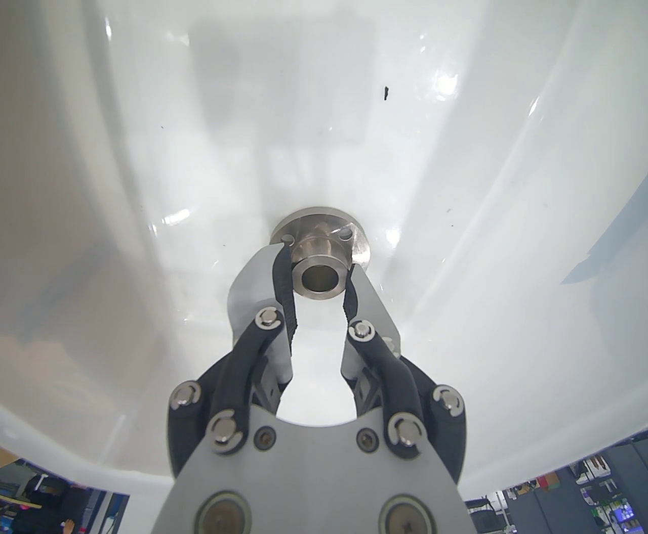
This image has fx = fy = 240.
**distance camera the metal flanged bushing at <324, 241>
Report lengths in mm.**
I'd estimate 120 mm.

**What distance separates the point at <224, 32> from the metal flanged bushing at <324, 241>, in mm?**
Approximately 89 mm.

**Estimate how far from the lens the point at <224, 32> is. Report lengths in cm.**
About 8 cm from the camera.

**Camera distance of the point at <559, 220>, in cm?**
Looks like 13 cm.

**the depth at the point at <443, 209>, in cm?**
Roughly 12 cm.

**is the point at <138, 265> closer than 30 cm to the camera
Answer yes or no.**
yes

